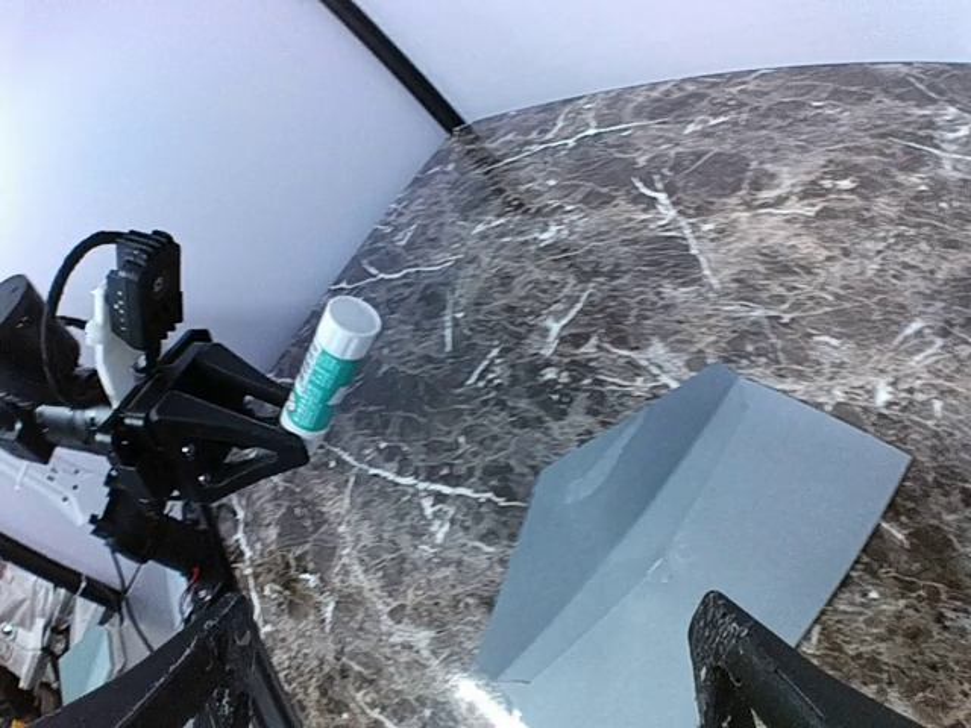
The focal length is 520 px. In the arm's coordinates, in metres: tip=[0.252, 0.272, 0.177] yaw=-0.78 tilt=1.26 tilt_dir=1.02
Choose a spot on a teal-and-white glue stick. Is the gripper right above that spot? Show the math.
Teal-and-white glue stick: at (349, 326)
Going straight down, the gripper lands at: (692, 680)
Error right in the picture ≈ -0.060 m
Error up in the picture ≈ 0.123 m
Picture right, in the arm's axes = (cos(yaw), sin(yaw)) = (cos(-0.78), sin(-0.78)) = (0.711, -0.703)
Picture up, in the arm's axes = (-sin(yaw), cos(yaw)) = (0.703, 0.711)
Move = error right · picture right + error up · picture up = -0.060 · (0.711, -0.703) + 0.123 · (0.703, 0.711) = (0.044, 0.130) m
New position = tip + move = (0.252, 0.272) + (0.044, 0.130) = (0.296, 0.402) m
Distance to move = √(0.044² + 0.130²) = 0.137 m
Lined up (within 0.02 m)? 0.137 ≥ 0.02, so no
